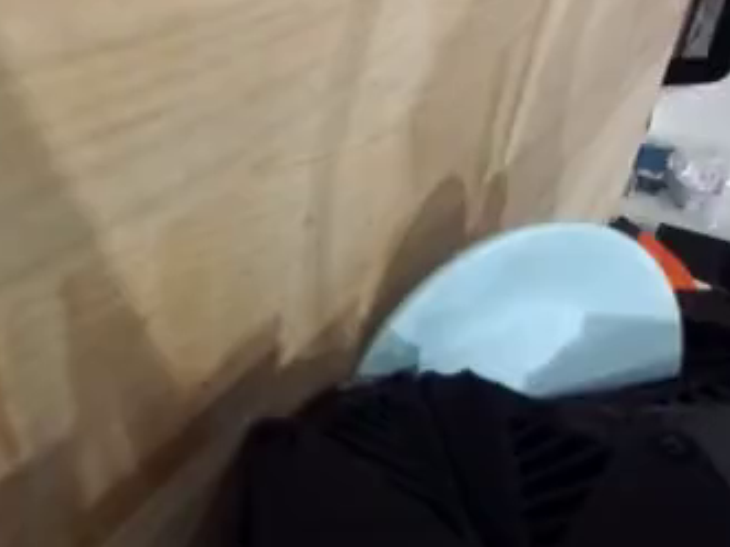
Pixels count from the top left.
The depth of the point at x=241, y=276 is 12.6 centimeters.
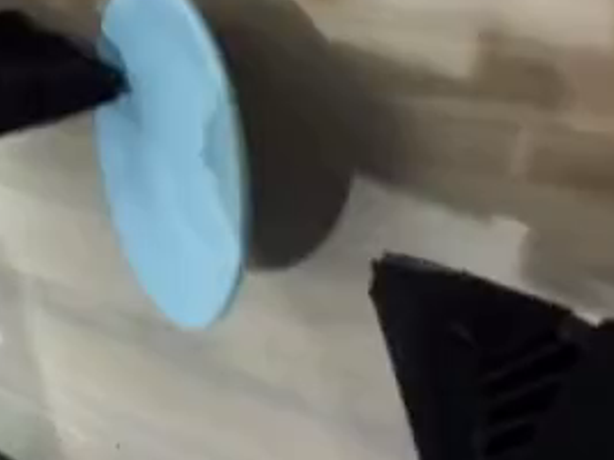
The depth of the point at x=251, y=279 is 31.4 centimeters.
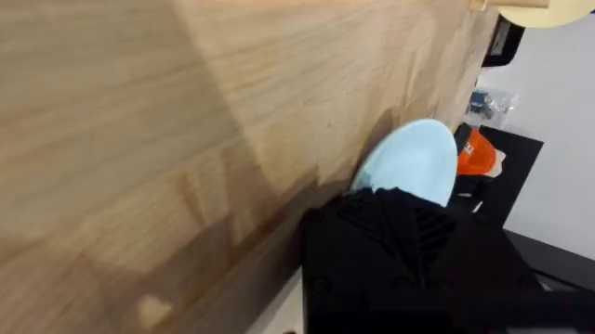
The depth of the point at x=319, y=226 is 15.5 centimeters.
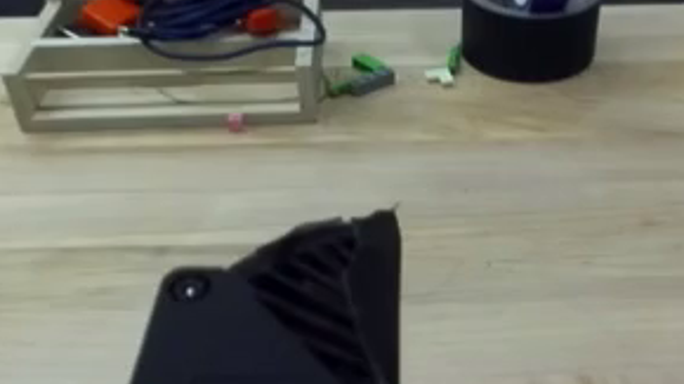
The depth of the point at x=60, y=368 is 39.5 centimeters.
